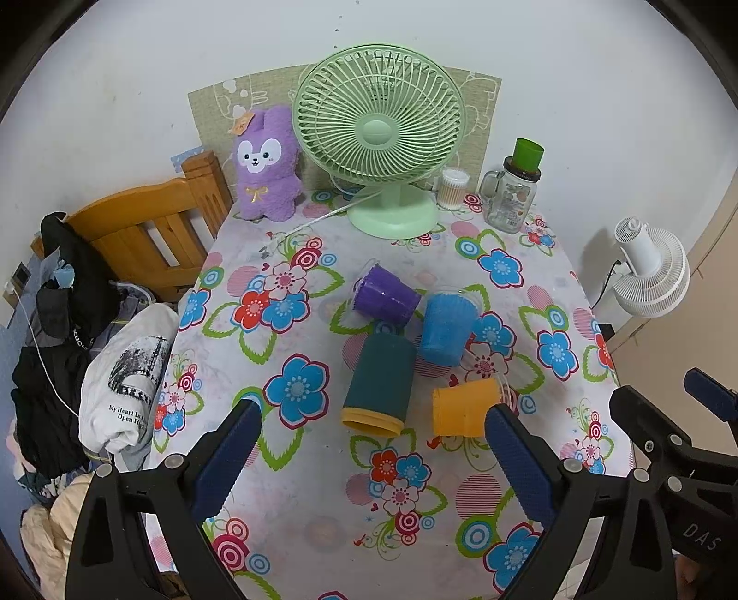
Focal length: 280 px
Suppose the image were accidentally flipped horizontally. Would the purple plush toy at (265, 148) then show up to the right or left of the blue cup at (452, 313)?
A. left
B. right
B. right

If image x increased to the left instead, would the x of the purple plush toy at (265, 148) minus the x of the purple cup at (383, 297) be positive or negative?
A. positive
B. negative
A. positive

